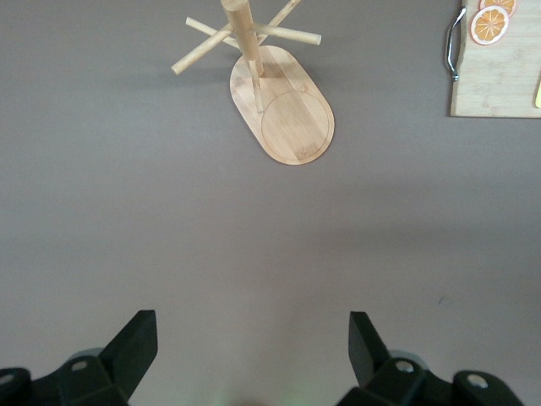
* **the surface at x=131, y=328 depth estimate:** 5.2 inches.
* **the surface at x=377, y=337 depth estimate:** 5.0 inches.
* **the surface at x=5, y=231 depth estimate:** 24.9 inches.
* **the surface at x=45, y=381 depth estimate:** 4.2 inches.
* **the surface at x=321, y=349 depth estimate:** 26.2 inches.
